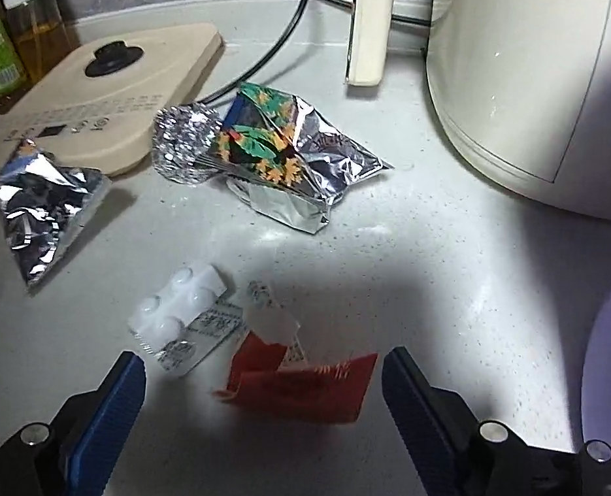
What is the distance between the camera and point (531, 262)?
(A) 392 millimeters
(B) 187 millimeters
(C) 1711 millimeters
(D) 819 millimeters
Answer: (B) 187 millimeters
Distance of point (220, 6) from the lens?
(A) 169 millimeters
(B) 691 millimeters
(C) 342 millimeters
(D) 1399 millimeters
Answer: (C) 342 millimeters
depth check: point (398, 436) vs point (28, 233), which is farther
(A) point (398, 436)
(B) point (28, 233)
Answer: (B) point (28, 233)
